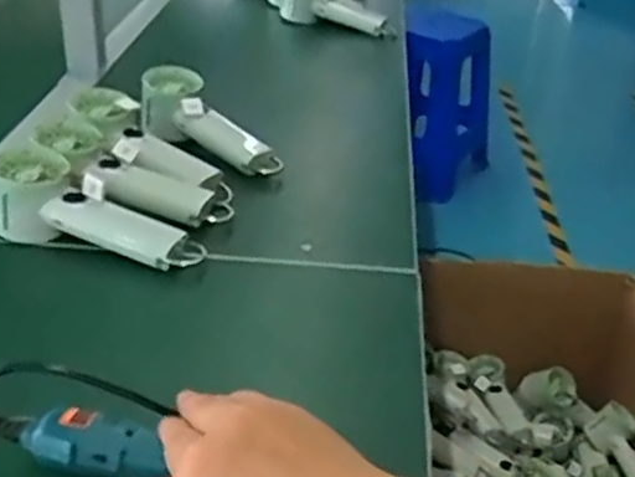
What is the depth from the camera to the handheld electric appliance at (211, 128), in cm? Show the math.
Edges: (141, 103), (283, 163)
Actual span across the view ≈ 16.5 cm
Span in pixels = √((283 − 141)² + (163 − 103)²) = 154 px
Focal length ≈ 820 px
Distance from the camera = focal length × actual span / span in pixels = 820 × 16.5 / 154 = 87.9 cm
